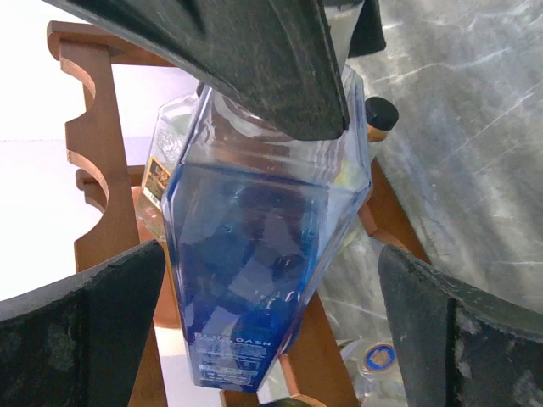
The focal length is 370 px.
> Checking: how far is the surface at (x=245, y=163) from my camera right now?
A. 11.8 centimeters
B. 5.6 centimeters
A.
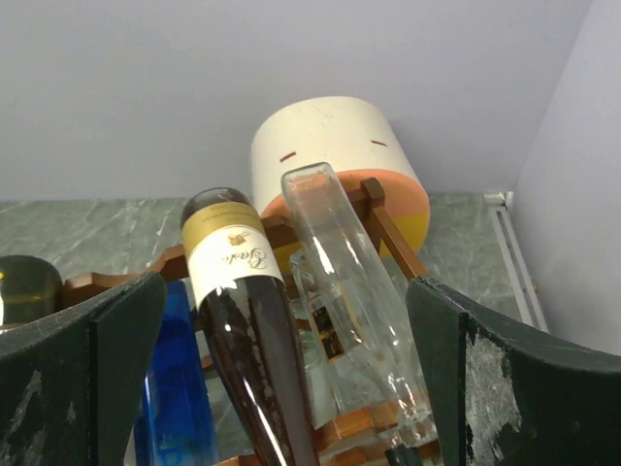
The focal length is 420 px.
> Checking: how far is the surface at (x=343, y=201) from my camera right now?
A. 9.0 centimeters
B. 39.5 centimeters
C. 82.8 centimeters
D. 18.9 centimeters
B.
